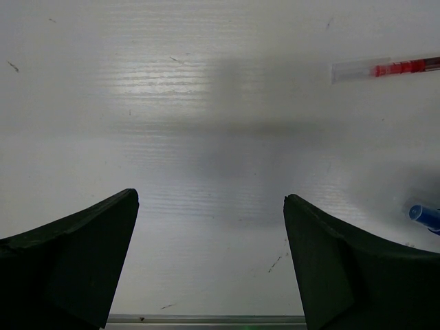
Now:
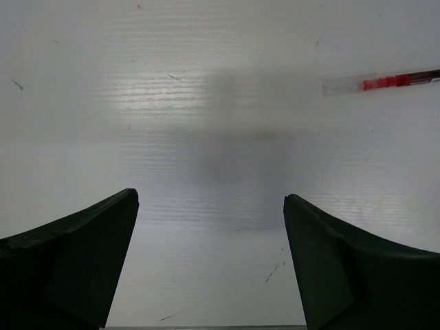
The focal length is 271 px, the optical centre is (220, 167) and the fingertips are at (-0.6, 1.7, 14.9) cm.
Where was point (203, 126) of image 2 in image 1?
[206, 113]
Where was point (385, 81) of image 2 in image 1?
[399, 67]
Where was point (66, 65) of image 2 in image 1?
[64, 46]
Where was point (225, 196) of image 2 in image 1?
[227, 186]
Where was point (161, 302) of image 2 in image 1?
[161, 291]
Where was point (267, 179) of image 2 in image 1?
[271, 170]
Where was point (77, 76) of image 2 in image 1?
[75, 58]
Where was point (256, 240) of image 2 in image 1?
[258, 230]
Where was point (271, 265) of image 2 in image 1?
[274, 255]
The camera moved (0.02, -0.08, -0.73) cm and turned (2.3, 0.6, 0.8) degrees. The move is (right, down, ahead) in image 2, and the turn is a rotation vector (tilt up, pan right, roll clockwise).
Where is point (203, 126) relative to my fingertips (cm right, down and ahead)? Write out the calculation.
In image 1: (206, 113)
Lens distortion: small
Without the rotation = (206, 113) rotated by (-2.3, -0.6, -0.8) degrees = (203, 124)
Parallax in y = 124 - 126 = -2 px, too small to triangulate
Depth by eye ~ 22.4 cm
Right of the camera = (x - centre x) * depth / focal length = (203 - 220) * 22.4 / 271 = -1.4 cm
Down from the camera = (y - centre y) * depth / focal length = (126 - 167) * 22.4 / 271 = -3.4 cm
From the fingertips = (right, down, depth) - fingertips = (-1.4, -3.4, 22.4) - (-0.6, 1.7, 14.9) = (-0.8, -5.1, 7.5) cm
Between the fingers? no
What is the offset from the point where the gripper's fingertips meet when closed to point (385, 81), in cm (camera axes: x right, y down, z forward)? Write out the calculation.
In image 1: (399, 67)
Lens distortion: small
Without the rotation = (399, 67) rotated by (-2.3, -0.6, -0.8) degrees = (391, 77)
Parallax in x = 391 - 385 = 6 px, too small to triangulate
Depth by eye ~ 21.4 cm
Right of the camera ~ 13.2 cm
Down from the camera ~ -6.9 cm
From the fingertips = (right, down, depth) - fingertips = (13.2, -6.9, 21.4) - (-0.6, 1.7, 14.9) = (13.8, -8.6, 6.5) cm
Between the fingers? no
